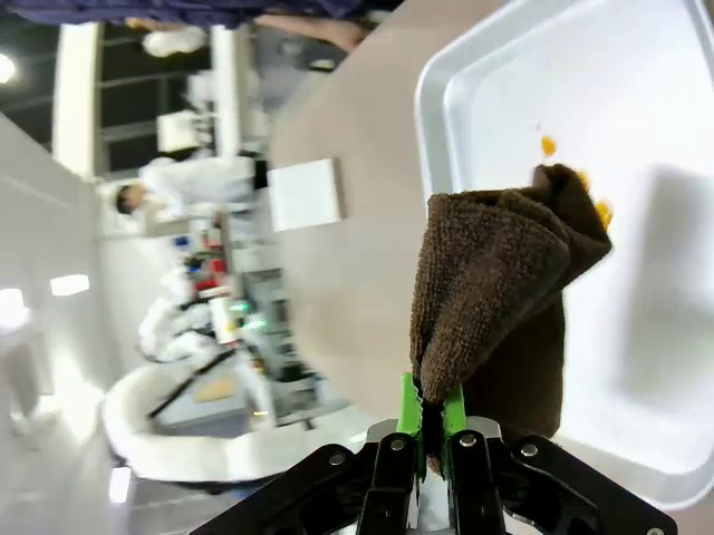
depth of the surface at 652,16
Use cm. ~15.8 centimetres
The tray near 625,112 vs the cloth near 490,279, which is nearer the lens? the cloth
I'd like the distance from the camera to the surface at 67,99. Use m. ~4.075 metres
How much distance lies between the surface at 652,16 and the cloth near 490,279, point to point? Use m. ~0.221 metres
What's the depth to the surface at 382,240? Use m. ~0.550 metres
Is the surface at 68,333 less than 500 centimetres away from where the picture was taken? yes
